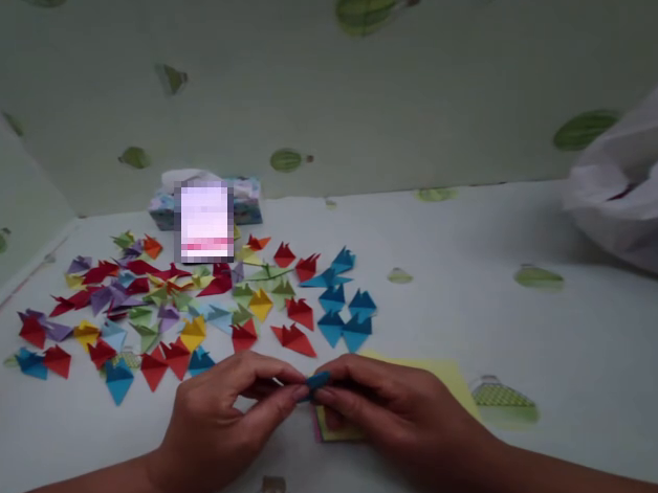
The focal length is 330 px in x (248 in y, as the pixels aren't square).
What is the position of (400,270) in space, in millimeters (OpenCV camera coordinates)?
(80, 40, 432)

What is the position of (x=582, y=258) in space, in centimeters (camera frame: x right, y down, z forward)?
(26.5, 2.4, 45.4)

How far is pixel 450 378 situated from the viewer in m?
0.30

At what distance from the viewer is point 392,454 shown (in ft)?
0.62

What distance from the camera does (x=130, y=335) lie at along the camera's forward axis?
313 mm

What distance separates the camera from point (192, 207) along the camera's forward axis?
480 mm

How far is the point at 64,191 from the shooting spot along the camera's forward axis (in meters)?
0.53

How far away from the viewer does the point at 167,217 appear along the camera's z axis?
49.3cm

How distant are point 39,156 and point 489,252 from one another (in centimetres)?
72.1

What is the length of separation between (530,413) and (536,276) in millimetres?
202

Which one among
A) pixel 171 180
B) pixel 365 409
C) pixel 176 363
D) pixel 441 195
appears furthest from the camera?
pixel 441 195

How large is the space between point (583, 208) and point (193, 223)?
43.0 centimetres

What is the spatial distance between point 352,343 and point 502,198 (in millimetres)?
399

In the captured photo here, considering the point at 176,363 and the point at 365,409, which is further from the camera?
the point at 176,363

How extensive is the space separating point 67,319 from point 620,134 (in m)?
0.60

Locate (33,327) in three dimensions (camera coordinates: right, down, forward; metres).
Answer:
(-0.348, 0.123, 0.299)

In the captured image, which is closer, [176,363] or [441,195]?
[176,363]

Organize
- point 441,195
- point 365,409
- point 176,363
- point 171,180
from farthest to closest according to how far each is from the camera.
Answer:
point 441,195 > point 171,180 > point 176,363 > point 365,409

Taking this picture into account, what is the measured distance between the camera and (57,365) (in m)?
0.27

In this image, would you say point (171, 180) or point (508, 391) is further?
point (171, 180)

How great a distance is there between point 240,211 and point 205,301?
0.20m

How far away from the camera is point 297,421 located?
247 millimetres

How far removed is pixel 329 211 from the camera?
0.56 meters
